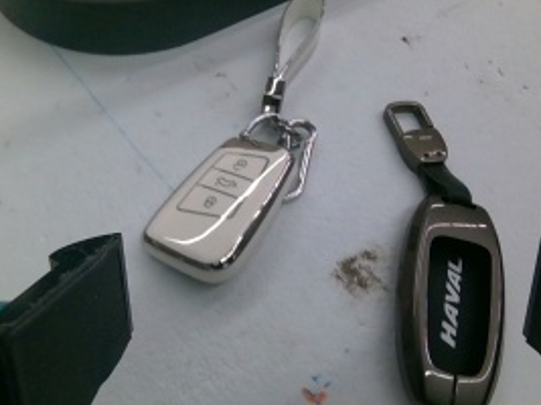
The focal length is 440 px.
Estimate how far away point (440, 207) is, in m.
0.185
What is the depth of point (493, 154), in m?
0.226
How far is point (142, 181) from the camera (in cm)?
19.6
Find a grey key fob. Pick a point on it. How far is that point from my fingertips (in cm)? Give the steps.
Where the fingertips would meet: pixel (321, 259), depth ≈ 11.4 cm
Grey key fob: pixel (452, 276), depth ≈ 17.5 cm
Forward = object depth − fingertip depth = 17.5 − 11.4 = 6.1 cm
Right of the fingertips ≈ 5.8 cm
Down from the fingertips ≈ 1.1 cm
Distance = √(forward² + right² + down²) = √(6.1² + 5.8² + 1.1²) = 8.5 cm
